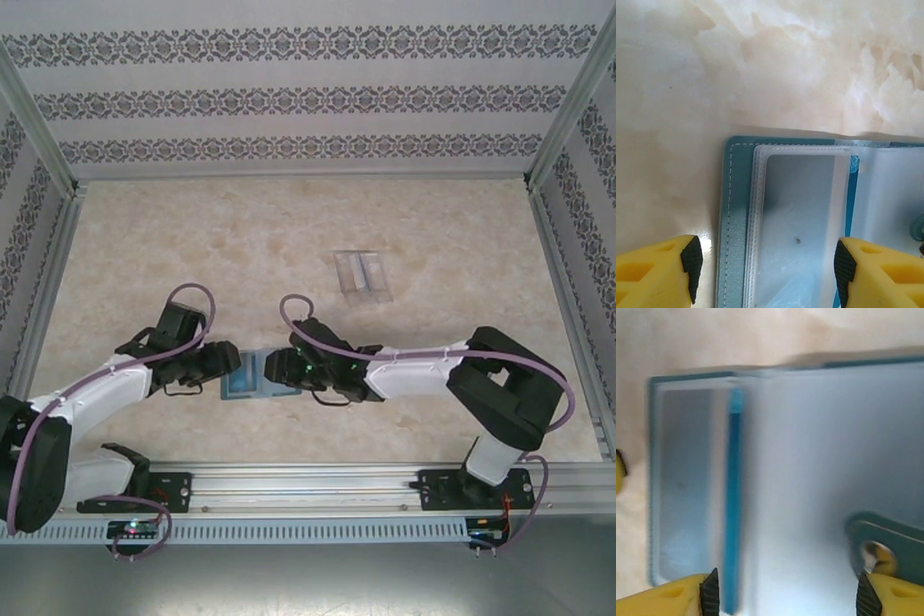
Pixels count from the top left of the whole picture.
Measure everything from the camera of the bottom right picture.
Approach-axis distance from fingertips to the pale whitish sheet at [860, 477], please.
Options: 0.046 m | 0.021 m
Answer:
0.021 m
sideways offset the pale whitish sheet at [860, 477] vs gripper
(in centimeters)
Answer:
right 2.0 cm
